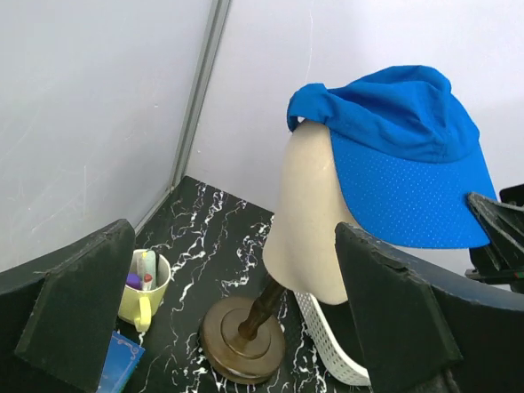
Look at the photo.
Q1. how far do the fingers have to go forward to get to the hat at [408, 153]
(Unit: metres)
A1. Around 0.148 m to go.

Q2. What lateral offset do the fingertips have to make up to be aligned with the hat at [408, 153] (metres)?
A2. About 0.157 m to the right, I think.

